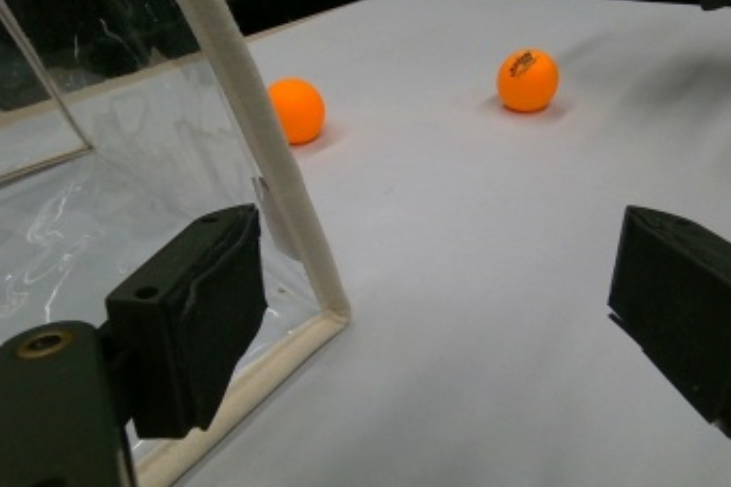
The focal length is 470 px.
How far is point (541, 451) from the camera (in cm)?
13.8
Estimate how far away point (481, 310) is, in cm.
18.3
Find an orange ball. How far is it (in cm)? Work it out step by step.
Pixel: (531, 73)
Edges: (496, 81), (558, 81)
Apparent span = 558 - 496 = 62 px
Actual span ~ 4.0 cm
Depth = focal length * actual span / apparent span = 470 * 4.0 / 62 = 30.3 cm
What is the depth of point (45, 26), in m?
0.242
